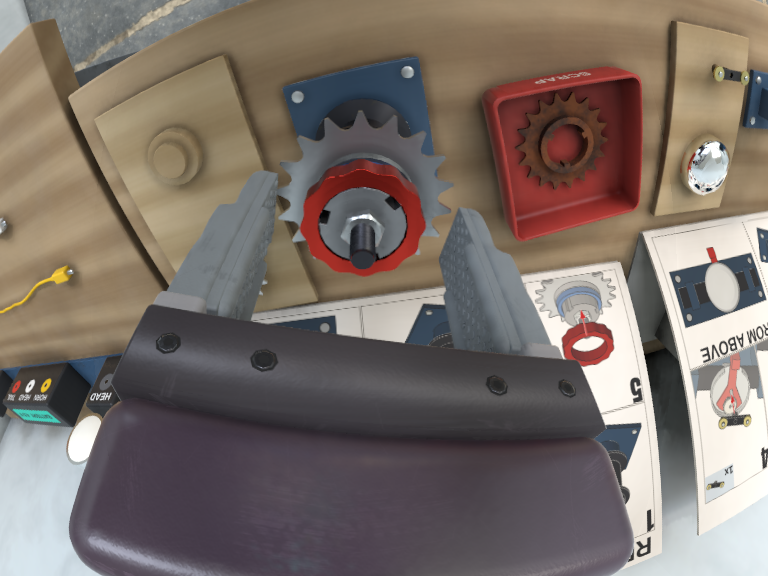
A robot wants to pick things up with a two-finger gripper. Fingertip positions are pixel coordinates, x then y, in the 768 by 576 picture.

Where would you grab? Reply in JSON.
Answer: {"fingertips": [[683, 197], [719, 126]]}

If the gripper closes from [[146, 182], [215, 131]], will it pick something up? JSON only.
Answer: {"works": true}

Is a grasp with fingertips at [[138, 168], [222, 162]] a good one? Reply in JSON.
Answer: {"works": true}

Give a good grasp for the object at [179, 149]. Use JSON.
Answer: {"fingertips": [[149, 124], [202, 186]]}

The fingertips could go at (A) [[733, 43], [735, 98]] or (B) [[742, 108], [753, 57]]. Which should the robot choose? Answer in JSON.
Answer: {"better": "A", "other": "misses"}

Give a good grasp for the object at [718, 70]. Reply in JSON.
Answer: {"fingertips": [[717, 87], [720, 52]]}

